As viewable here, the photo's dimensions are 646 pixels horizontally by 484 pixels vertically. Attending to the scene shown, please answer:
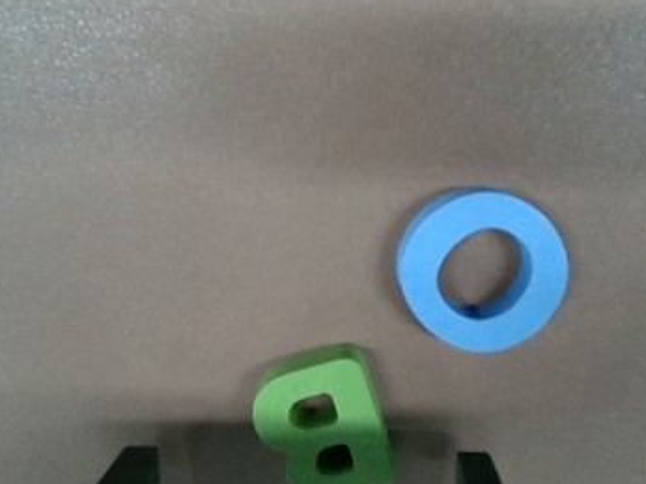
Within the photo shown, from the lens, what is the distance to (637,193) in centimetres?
14.3

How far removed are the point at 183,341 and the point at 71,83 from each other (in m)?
0.06

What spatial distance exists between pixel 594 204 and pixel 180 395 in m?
0.10

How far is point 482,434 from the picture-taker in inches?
6.21

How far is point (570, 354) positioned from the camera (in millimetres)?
152

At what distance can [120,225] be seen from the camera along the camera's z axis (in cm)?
14.9

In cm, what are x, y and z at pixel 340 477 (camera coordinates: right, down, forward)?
(0.4, 4.9, 15.3)

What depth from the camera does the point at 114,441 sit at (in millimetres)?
162

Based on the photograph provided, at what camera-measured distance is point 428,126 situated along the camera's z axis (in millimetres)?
142

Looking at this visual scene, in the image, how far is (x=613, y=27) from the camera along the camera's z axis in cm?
13.5

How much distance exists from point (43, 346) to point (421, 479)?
0.09 m

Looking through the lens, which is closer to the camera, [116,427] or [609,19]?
[609,19]

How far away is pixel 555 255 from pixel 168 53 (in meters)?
0.09

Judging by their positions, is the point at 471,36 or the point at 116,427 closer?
the point at 471,36

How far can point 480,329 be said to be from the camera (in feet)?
0.47

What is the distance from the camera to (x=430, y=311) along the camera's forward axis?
5.64 inches

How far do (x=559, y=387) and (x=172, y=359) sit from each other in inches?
3.27

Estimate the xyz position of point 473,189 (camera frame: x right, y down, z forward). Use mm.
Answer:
(29, -10, 141)

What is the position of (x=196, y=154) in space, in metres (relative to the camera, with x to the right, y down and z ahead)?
(-0.025, -0.017, 0.145)

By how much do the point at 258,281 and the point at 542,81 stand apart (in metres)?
0.07
